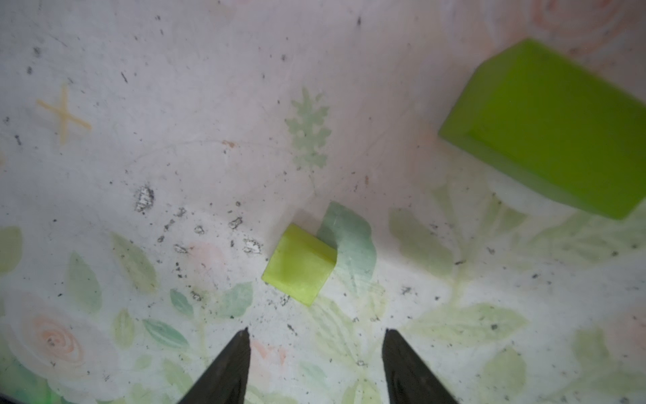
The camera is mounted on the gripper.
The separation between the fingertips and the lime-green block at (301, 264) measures 3.4 cm.
